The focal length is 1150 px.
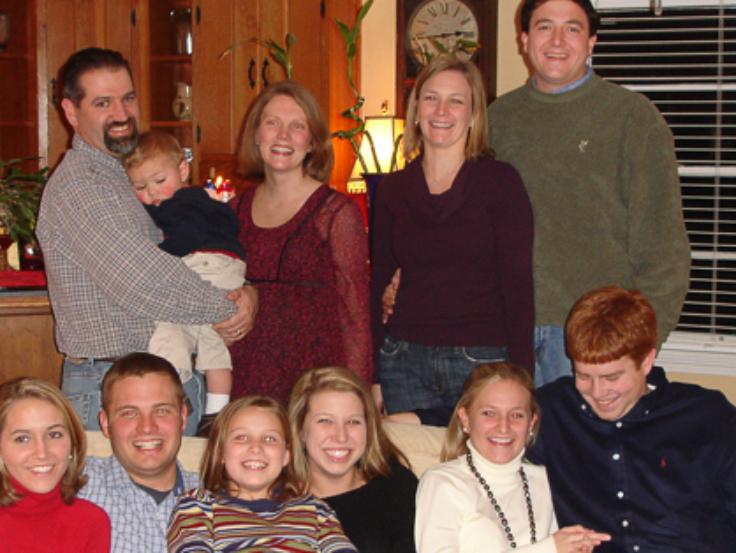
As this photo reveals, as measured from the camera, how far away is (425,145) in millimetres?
2882

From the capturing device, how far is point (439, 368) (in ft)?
9.28

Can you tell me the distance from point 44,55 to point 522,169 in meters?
3.64

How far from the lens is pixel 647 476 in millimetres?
2588

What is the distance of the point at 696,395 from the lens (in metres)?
2.65

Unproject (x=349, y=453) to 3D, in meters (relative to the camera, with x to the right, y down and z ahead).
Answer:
(-0.04, 0.39, 2.51)

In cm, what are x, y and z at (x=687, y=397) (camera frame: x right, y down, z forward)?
(73, 28, 264)

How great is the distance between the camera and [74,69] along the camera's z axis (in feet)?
9.20

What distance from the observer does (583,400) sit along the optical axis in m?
2.65

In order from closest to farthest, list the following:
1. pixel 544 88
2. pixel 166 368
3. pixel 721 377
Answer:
1. pixel 166 368
2. pixel 544 88
3. pixel 721 377

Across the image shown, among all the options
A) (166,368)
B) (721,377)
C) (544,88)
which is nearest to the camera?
(166,368)

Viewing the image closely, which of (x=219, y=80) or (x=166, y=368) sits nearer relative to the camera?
(x=166, y=368)

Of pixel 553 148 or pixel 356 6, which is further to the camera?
pixel 356 6

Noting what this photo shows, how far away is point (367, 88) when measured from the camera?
5763 mm

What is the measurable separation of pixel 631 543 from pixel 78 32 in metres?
4.34

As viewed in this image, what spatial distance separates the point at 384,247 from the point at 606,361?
27.3 inches

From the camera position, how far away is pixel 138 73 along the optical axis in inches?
234

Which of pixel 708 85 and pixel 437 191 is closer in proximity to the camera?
pixel 437 191

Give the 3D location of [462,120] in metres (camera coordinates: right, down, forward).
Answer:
(0.23, -0.38, 2.81)

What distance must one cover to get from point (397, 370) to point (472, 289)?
29 cm

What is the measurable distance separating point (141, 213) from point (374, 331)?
66 centimetres

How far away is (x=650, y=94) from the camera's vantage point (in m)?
5.47

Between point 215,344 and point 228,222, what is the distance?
1.03 feet
